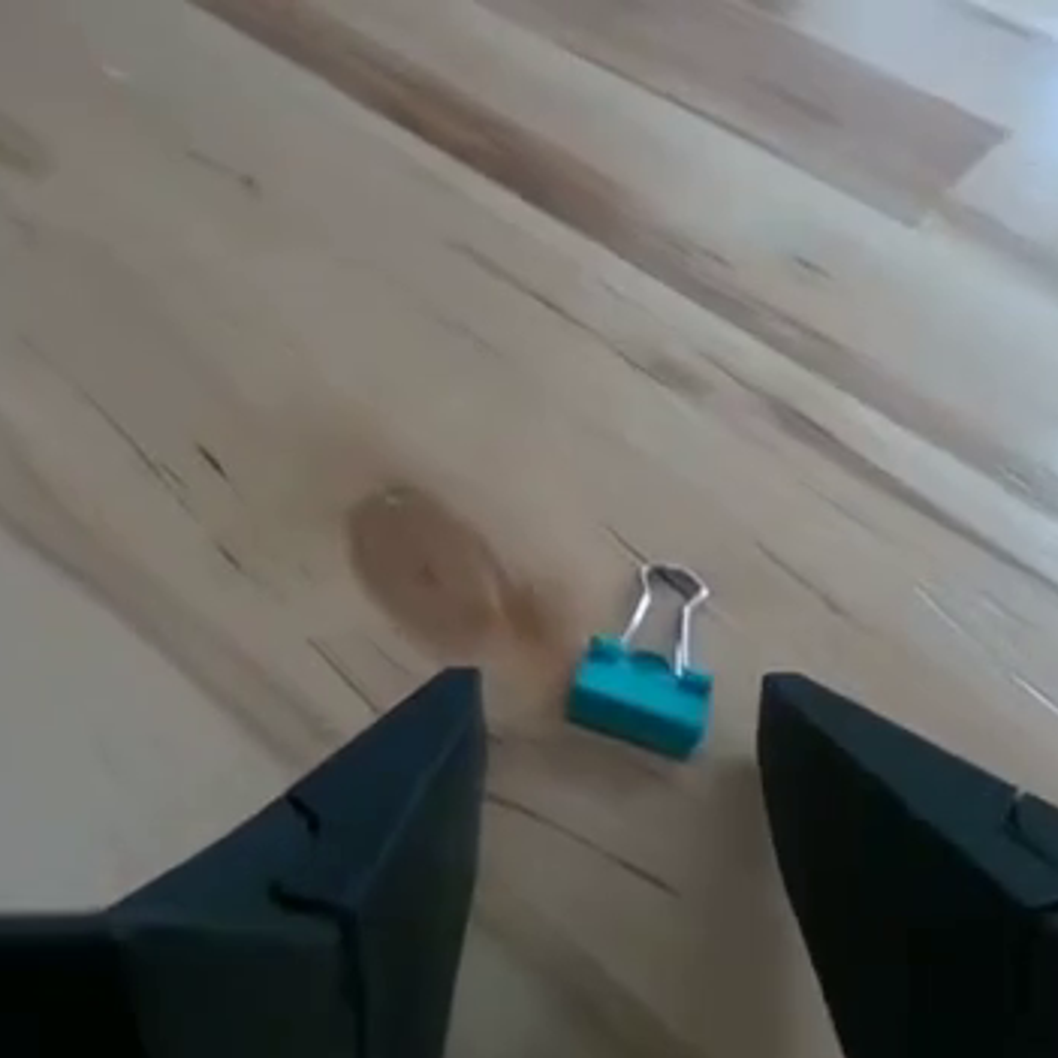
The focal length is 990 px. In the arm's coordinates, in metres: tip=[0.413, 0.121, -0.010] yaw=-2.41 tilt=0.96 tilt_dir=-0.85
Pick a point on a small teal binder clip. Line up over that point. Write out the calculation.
Small teal binder clip: pixel (640, 691)
Where the gripper would land: (636, 718)
Error right in the image ~ 0.001 m
Error up in the image ~ 0.003 m
Image right, in the arm's axes = (cos(yaw), sin(yaw)) = (cos(-2.41), sin(-2.41)) = (-0.744, -0.668)
Image up, in the arm's axes = (-sin(yaw), cos(yaw)) = (0.668, -0.744)
Move = error right * image right + error up * image up = 0.001 * (-0.744, -0.668) + 0.003 * (0.668, -0.744) = (0.001, -0.003) m
New position = tip + move = (0.413, 0.121) + (0.001, -0.003) = (0.414, 0.118) m
Length of the move = sqrt(0.001**2 + (-0.003)**2) = 0.003 m
Lined up before moving (within 0.02 m)? 0.003 < 0.02, so yes
